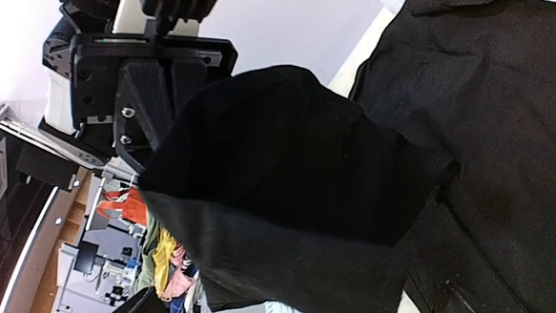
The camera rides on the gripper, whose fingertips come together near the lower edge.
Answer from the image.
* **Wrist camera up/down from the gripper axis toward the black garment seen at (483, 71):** up
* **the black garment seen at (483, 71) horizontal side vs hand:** right
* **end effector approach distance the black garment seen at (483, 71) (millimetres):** 263
